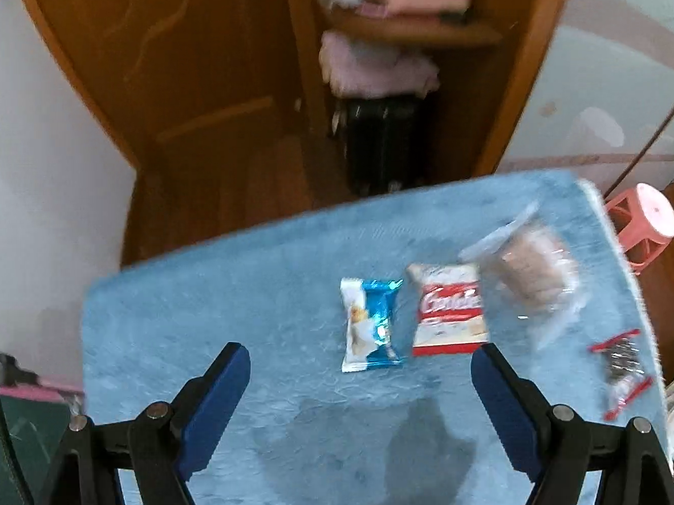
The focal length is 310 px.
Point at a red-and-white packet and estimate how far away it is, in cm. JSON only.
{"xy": [450, 308], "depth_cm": 26.5}
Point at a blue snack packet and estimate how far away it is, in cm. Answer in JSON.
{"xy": [368, 300], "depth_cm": 26.8}
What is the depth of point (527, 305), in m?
0.253
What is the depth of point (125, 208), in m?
1.068
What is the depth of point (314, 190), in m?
1.152
